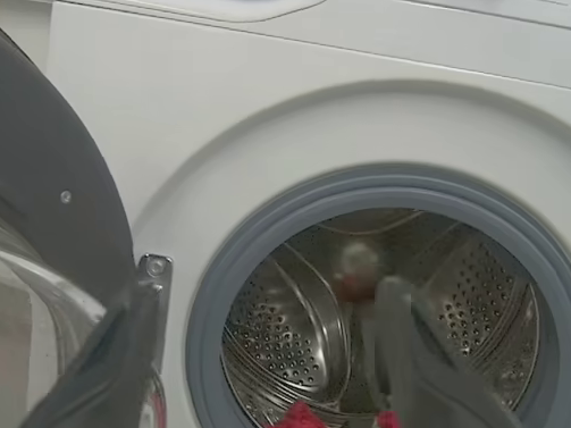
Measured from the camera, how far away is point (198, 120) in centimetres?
40.6

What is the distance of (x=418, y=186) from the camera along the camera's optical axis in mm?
422

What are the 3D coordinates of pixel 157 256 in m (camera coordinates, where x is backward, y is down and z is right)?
(-0.443, 0.035, -0.103)

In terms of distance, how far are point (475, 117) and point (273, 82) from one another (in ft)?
0.485

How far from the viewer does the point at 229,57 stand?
0.395m

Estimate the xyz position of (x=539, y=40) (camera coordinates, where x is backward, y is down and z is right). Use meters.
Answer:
(-0.383, -0.119, 0.174)

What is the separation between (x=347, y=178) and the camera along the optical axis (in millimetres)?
423

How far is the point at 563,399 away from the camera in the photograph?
0.457 m

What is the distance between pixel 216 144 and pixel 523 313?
305mm

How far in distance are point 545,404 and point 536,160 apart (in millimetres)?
208

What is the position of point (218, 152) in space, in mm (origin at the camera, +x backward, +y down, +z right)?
(-423, -46, -51)

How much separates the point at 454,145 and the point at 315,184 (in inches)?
4.20

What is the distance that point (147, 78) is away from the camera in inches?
15.83

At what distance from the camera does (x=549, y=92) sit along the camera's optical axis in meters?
0.389

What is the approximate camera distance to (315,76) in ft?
1.293

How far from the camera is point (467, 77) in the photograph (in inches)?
15.29

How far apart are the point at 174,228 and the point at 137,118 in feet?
0.301
